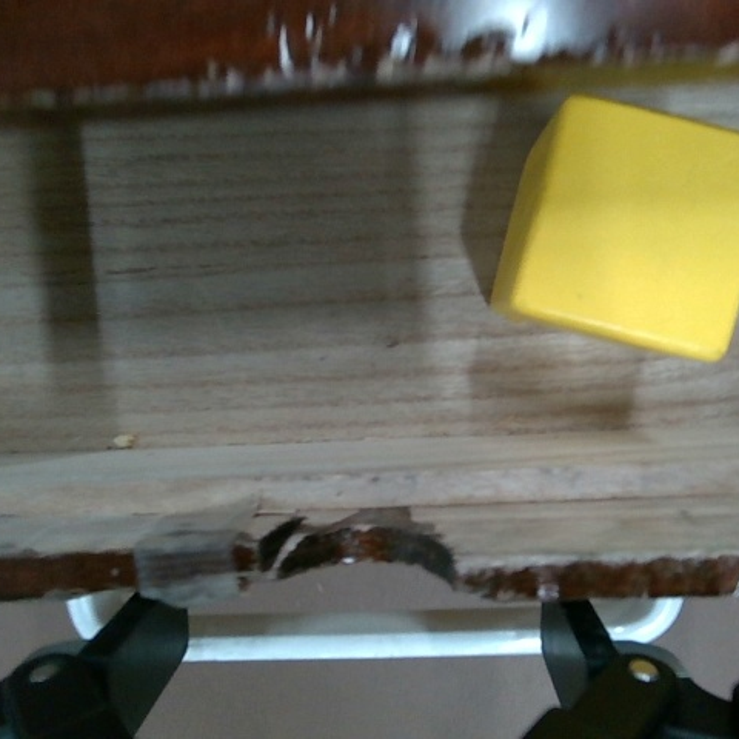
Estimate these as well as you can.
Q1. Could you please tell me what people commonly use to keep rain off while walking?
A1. An umbrella

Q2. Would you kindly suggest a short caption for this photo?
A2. Block in an open wooden drawer

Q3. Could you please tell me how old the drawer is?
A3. I can't tell its age from the photo.

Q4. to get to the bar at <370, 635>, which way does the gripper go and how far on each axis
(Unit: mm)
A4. right: 0 mm, down: 19 mm, forward: 17 mm

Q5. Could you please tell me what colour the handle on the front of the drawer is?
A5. The handle is white.

